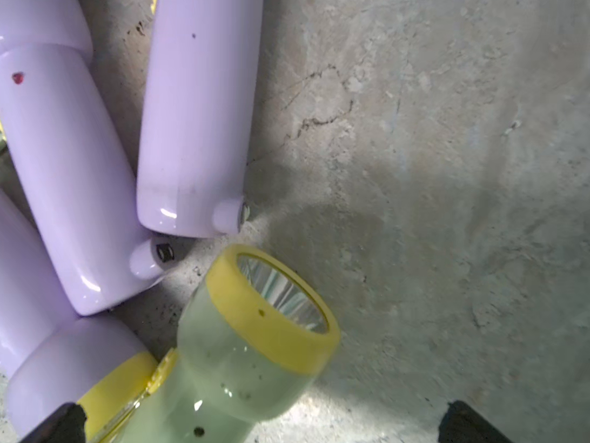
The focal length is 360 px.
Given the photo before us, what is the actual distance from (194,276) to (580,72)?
151 mm

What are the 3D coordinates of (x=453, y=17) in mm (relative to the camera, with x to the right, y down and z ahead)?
(55, -67, 134)

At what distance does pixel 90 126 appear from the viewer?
0.126 m

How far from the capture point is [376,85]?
13.7cm

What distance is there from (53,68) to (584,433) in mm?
216

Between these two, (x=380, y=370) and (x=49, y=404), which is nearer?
(x=49, y=404)

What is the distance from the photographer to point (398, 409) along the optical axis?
138 mm

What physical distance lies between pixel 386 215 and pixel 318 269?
1.22 inches

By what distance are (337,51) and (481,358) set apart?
114 millimetres

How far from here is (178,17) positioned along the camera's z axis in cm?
11.5

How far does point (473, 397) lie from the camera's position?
0.444 ft

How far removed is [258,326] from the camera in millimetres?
95

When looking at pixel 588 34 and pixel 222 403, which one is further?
pixel 588 34

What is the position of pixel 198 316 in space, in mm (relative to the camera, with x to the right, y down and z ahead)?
(-28, 25, 102)

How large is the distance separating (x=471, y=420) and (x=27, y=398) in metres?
0.128

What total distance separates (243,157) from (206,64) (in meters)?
0.030

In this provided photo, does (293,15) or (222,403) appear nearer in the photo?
(222,403)

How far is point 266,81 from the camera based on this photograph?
142 millimetres

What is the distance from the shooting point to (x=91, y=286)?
11.8 cm

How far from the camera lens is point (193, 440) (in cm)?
10.6

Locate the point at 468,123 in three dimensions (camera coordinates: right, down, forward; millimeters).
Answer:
(59, -32, 134)
